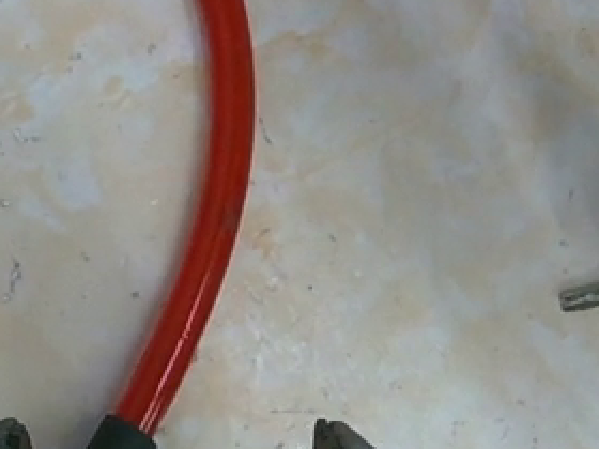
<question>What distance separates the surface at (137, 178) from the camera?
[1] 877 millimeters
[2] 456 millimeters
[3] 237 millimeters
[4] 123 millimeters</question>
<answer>[3]</answer>
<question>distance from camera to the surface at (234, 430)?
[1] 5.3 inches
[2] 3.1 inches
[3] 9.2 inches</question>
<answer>[3]</answer>
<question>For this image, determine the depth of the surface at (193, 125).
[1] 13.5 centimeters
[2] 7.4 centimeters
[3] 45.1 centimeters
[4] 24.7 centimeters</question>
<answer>[4]</answer>
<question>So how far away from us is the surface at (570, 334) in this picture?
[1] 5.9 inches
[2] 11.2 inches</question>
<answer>[2]</answer>
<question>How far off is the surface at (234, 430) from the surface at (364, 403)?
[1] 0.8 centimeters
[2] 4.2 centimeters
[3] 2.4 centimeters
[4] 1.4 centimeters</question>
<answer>[2]</answer>
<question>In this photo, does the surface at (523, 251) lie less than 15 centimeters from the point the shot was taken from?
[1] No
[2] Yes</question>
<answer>[1]</answer>
